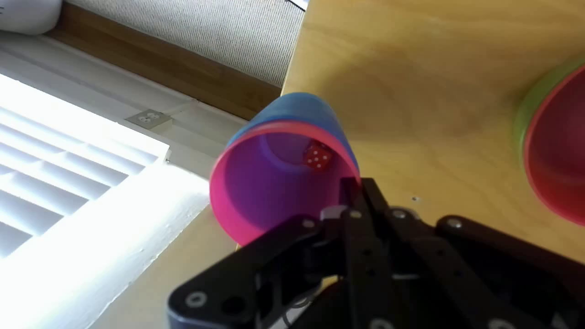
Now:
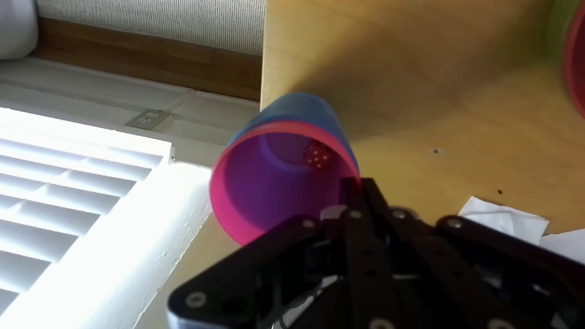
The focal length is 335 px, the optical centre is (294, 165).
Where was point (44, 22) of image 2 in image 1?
[68, 7]
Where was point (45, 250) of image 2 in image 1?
[27, 223]
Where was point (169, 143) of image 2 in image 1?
[166, 145]
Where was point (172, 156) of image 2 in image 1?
[166, 159]
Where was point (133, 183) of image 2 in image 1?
[126, 176]
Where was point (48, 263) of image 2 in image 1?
[28, 236]
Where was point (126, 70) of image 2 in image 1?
[136, 68]
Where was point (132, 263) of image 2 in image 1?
[109, 252]
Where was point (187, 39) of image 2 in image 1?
[201, 52]
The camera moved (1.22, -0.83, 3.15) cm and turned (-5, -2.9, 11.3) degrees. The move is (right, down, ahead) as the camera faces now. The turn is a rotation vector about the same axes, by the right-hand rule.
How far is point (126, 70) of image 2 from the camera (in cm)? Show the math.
Match in image 1: (136, 68)
Lens distortion: small
Corrected for the turn = (136, 68) rotated by (5, 2.9, -11.3) degrees = (134, 70)
Parallax in x = 134 - 126 = 8 px, too small to triangulate
Depth: about 123.7 cm
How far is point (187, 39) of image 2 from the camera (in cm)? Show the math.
Match in image 1: (201, 52)
Lens distortion: small
Corrected for the turn = (201, 52) rotated by (5, 2.9, -11.3) degrees = (193, 40)
Parallax in x = 193 - 187 = 6 px, too small to triangulate
Depth: about 115.1 cm
